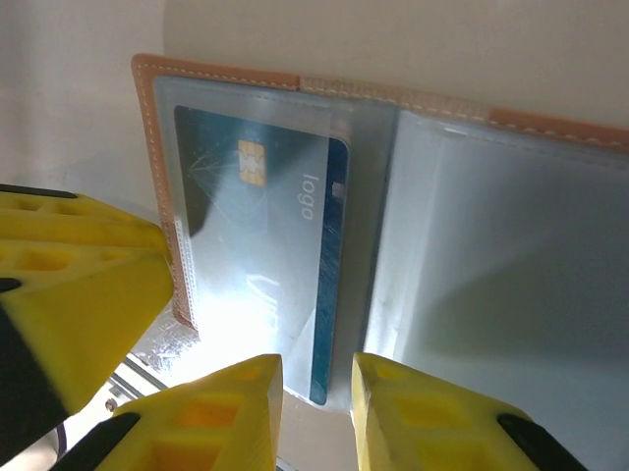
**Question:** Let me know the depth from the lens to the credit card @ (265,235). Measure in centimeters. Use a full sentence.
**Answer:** The depth of the credit card @ (265,235) is 10.3 cm.

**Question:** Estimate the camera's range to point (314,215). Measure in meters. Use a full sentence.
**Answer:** From the viewpoint of this photo, point (314,215) is 0.091 m away.

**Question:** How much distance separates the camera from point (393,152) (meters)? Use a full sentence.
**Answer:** Seen from the camera, point (393,152) lies at a depth of 0.078 m.

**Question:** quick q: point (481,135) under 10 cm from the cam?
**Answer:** Yep

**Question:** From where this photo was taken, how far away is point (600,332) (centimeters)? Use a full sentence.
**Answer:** The depth of point (600,332) is 6.7 cm.

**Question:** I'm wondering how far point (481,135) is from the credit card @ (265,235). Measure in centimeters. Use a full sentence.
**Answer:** From the credit card @ (265,235) to point (481,135) it is 5.8 cm.

